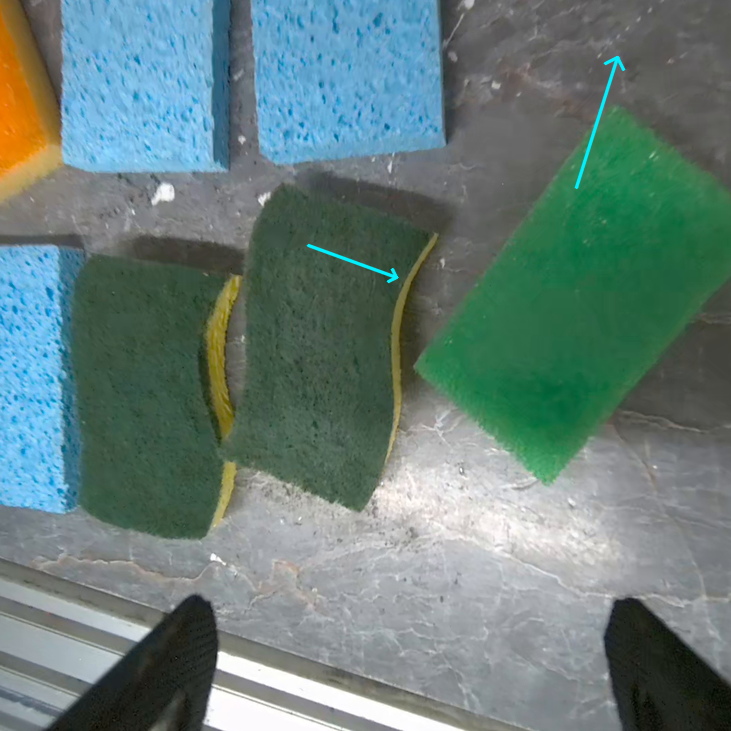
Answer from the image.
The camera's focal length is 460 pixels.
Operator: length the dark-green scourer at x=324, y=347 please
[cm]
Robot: 11.0 cm
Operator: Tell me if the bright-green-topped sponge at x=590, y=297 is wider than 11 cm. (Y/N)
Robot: N
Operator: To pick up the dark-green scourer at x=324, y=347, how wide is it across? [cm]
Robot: 6.6 cm
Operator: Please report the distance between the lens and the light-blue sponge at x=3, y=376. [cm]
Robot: 22.5 cm
